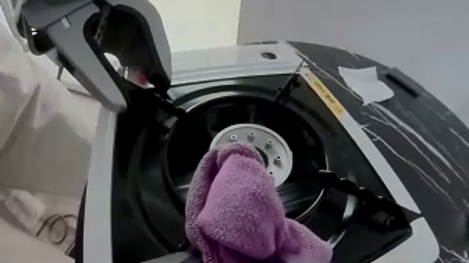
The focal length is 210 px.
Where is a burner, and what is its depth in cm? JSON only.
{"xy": [276, 153], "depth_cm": 17.6}
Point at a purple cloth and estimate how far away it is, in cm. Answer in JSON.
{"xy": [238, 224], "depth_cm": 9.4}
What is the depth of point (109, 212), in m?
0.130
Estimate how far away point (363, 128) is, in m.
0.321
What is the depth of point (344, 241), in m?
0.128
